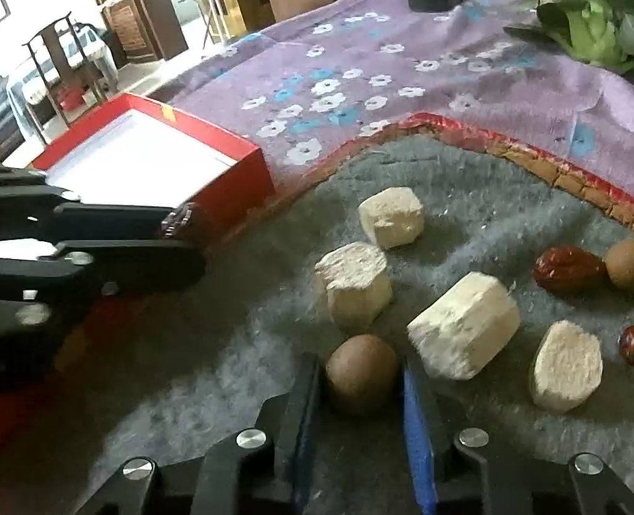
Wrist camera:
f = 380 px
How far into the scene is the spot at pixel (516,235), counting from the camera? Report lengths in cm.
13.9
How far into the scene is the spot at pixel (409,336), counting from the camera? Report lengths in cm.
12.9
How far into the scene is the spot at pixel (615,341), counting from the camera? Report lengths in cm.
10.6
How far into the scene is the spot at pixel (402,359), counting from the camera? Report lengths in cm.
12.4
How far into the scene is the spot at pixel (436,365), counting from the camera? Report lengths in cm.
11.7
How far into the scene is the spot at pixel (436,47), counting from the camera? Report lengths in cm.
29.7
